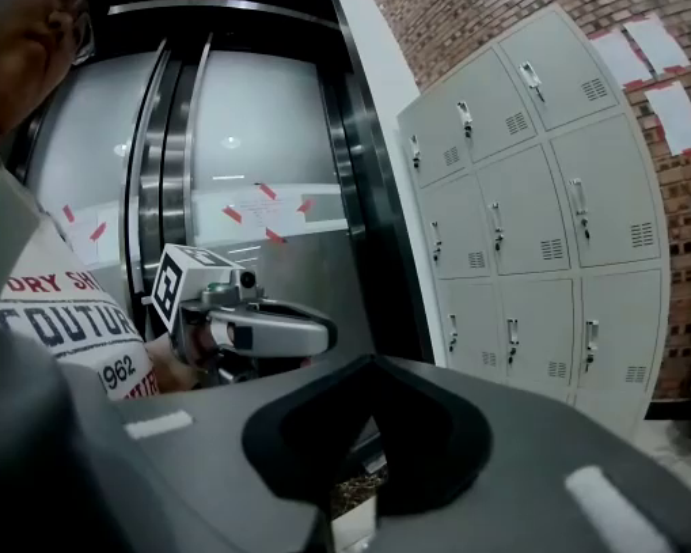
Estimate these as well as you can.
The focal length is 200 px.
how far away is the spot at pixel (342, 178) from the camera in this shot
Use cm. 100.1 cm
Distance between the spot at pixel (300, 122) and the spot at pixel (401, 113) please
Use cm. 53.8 cm
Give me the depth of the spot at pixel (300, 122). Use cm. 92.2 cm
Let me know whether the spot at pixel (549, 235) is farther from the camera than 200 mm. yes
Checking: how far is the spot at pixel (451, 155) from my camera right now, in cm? 69.4 cm
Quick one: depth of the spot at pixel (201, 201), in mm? 733 mm
